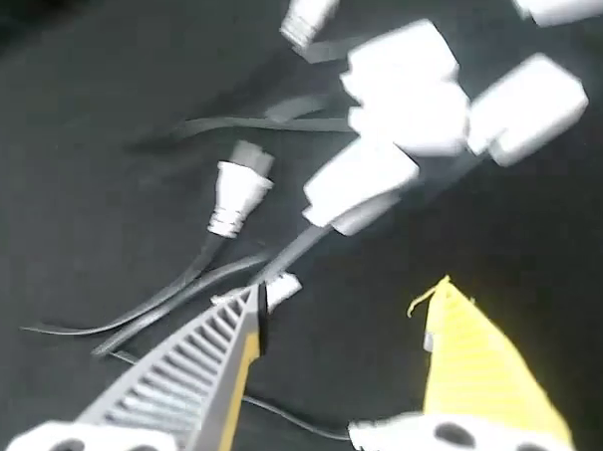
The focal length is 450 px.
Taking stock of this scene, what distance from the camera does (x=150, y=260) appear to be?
25.1 cm

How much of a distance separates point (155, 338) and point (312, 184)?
11.5 cm

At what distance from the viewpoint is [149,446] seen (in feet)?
0.238

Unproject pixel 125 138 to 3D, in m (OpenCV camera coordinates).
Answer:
(-0.110, -0.054, 0.279)

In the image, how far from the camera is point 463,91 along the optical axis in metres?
0.247

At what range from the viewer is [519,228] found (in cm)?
22.1

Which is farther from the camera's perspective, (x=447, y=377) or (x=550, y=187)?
(x=550, y=187)

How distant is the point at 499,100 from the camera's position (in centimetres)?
23.8

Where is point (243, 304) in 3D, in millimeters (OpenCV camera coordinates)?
(-15, 20, 115)

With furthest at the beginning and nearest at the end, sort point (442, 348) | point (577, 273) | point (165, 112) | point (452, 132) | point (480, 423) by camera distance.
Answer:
point (165, 112), point (452, 132), point (577, 273), point (442, 348), point (480, 423)

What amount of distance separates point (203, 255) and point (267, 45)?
0.138m

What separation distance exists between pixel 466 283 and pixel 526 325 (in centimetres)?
3.0

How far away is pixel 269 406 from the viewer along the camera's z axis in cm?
21.6

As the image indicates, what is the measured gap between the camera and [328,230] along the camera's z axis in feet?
0.777

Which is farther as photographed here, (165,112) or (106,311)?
(165,112)

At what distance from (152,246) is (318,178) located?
10.1cm

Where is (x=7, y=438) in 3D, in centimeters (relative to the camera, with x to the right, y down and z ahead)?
(-15.7, 11.4, 23.8)

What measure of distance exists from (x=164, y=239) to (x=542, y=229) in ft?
0.635

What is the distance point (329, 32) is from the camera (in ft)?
0.910

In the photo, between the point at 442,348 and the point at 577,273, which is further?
the point at 577,273

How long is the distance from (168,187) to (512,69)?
0.661 feet

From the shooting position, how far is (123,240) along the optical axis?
0.258 meters

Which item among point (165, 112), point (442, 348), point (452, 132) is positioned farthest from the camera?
point (165, 112)
